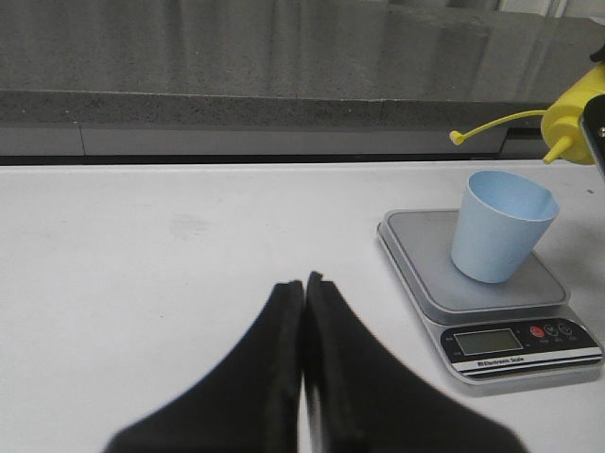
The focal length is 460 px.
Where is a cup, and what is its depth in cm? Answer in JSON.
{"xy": [505, 203], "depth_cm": 43.8}
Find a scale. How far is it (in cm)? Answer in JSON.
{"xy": [513, 329], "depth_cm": 40.6}
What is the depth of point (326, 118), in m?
0.60
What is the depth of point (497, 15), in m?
1.13
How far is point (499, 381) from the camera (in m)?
0.36
